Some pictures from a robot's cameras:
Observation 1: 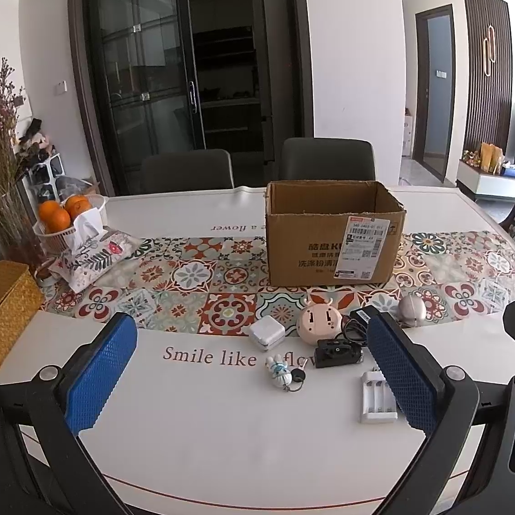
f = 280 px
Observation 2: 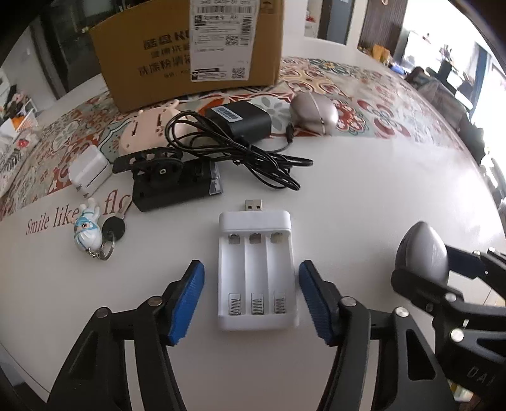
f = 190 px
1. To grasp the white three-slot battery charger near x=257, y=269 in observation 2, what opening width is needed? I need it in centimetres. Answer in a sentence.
The real width of the white three-slot battery charger near x=257, y=269 in observation 2 is roughly 4.8cm.
